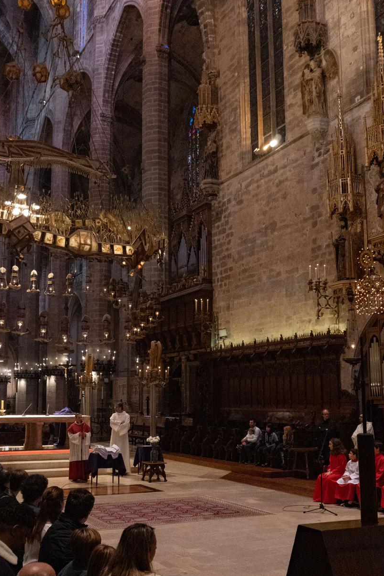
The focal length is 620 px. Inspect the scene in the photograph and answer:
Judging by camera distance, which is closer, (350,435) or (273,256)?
(350,435)

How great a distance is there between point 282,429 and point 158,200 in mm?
8892

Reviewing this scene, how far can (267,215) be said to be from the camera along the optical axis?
15.8 meters

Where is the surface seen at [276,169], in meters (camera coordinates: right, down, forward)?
(2.05, -2.89, 15.50)

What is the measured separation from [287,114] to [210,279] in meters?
5.37

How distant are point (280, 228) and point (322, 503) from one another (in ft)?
25.3

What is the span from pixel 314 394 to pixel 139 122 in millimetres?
20133

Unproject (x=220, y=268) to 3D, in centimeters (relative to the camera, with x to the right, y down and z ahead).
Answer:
(81, -56, 1796)

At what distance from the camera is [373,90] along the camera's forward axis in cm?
1213

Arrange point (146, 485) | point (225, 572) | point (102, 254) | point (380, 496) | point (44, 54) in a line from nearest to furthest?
point (225, 572) → point (380, 496) → point (146, 485) → point (102, 254) → point (44, 54)

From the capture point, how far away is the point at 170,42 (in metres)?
21.3

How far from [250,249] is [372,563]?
14789 millimetres

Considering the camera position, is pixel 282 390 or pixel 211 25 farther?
pixel 211 25

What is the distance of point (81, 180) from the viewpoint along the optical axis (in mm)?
32215

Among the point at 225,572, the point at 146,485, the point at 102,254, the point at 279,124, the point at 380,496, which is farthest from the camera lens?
the point at 279,124

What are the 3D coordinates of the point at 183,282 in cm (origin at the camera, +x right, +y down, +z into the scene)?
(-28, -18, 1954)

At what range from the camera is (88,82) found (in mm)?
26190

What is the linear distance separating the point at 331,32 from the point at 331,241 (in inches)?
179

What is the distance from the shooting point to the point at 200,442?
16.7 metres

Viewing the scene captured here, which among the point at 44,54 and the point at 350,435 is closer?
the point at 350,435

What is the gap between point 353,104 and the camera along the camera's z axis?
13028mm

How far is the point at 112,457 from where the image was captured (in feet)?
40.5

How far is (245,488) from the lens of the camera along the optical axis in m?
11.2
